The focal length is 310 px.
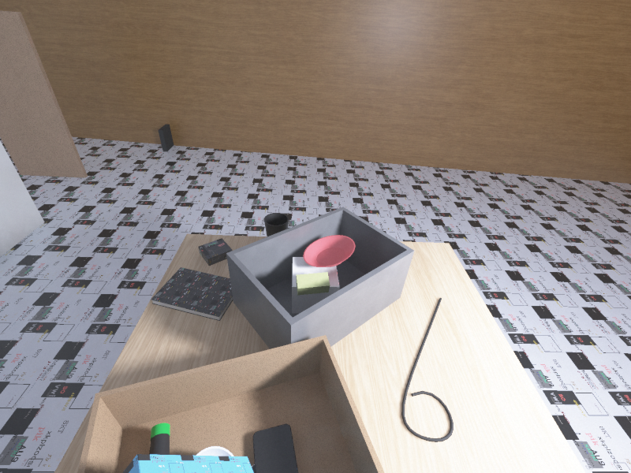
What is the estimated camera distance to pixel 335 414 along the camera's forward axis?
609mm

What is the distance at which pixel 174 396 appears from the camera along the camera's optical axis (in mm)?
566

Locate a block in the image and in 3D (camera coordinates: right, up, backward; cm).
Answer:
(312, 283), at (-0.6, -11.0, -72.8)

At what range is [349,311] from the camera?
708 millimetres

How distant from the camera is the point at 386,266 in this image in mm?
725

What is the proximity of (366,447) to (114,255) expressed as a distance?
78.20 inches

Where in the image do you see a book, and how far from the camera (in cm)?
(196, 293), 83.1 cm

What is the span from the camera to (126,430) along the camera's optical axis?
1.873 feet

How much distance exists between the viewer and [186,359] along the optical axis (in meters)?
0.693

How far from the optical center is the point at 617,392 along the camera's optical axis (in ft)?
4.527

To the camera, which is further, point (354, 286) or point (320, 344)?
point (354, 286)

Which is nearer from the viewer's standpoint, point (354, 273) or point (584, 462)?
point (354, 273)

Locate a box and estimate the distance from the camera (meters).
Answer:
(214, 251), 0.956 meters

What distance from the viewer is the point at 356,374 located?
685 millimetres

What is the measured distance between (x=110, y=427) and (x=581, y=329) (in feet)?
6.891

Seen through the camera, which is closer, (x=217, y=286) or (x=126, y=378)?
(x=126, y=378)

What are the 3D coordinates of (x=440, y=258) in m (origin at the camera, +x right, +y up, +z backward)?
(0.415, -0.072, -1.036)

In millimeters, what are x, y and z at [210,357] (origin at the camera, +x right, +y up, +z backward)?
(-235, -272, -700)

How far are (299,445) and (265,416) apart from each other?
8.3 centimetres

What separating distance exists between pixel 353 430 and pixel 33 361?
1.554 m
